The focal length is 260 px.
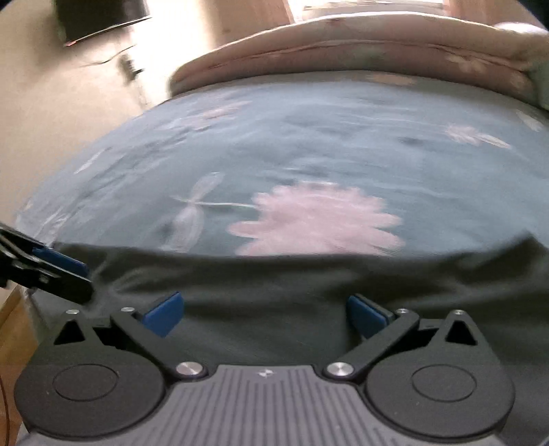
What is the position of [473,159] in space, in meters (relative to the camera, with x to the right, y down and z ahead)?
(0.264, -0.098, 0.236)

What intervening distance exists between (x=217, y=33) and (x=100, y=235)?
250.7 centimetres

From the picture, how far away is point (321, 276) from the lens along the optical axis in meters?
0.16

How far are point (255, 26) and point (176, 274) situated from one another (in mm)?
2708

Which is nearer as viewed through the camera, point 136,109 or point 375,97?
point 375,97

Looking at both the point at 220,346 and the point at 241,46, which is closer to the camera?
the point at 220,346

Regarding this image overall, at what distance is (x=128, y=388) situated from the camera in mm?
47

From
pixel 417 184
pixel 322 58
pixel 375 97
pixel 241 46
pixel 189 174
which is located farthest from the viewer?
pixel 241 46

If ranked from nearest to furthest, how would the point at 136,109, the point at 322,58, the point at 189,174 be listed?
the point at 189,174 → the point at 322,58 → the point at 136,109

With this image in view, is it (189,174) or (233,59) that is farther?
(233,59)

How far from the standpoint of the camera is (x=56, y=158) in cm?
110.5

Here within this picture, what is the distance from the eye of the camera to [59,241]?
0.34 meters

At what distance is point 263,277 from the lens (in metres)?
0.17

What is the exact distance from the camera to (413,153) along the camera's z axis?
27.1cm

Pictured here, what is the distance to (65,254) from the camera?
0.935 ft

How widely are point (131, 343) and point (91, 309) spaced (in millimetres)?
187

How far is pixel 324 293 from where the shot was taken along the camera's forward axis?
0.15 m

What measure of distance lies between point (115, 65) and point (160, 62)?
0.39 metres

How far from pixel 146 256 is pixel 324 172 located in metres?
0.21

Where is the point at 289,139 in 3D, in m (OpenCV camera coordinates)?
(0.033, -0.143, 0.359)

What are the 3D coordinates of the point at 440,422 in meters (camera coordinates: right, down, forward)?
(0.037, 0.040, 0.034)

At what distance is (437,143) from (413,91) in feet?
0.93

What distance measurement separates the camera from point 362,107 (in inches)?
15.88
